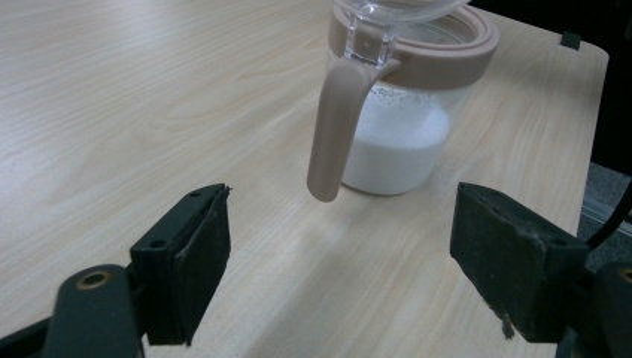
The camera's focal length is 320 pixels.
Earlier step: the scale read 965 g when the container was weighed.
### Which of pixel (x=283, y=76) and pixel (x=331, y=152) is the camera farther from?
Pixel (x=283, y=76).

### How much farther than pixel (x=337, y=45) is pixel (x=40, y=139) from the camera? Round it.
2 in.

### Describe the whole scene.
A clear container with a beige rim and handle stands on a light wood-grain table, with white powdery or granular contents inside and its clear lid raised. Two black gripper fingers reach in from the left and right lower edges of the view. A dark area and part of a cable can be seen past the table's edge on the right.

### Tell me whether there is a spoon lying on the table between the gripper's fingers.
No, there is no spoon lying between the gripper's fingers.

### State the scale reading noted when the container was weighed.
The scale read 965 g when the container was weighed.

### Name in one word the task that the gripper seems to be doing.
Grasping

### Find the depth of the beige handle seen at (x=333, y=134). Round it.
5 in.

